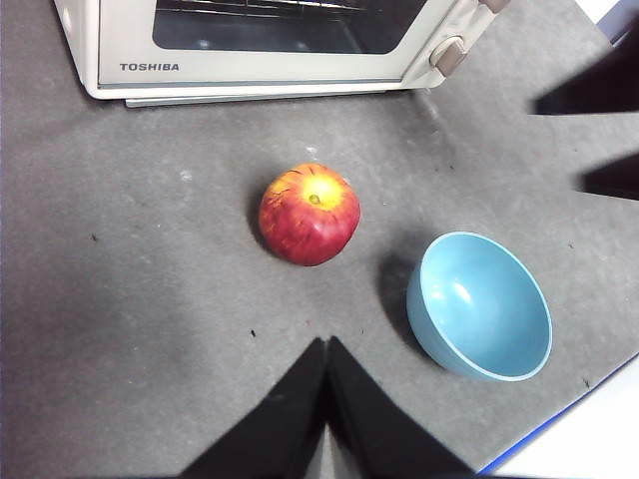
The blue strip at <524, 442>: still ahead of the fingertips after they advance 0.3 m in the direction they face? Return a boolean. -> False
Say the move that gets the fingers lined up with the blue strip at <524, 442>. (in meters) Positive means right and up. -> [0.160, -0.214]
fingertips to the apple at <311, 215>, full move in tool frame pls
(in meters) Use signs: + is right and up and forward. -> [-0.012, -0.023, 0.196]
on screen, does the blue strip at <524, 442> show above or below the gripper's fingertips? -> Below
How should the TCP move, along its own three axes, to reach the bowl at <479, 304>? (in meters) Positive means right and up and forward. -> [0.135, -0.125, 0.254]
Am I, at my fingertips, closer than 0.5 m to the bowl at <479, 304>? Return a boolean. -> True
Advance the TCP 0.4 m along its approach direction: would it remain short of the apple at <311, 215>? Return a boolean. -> False
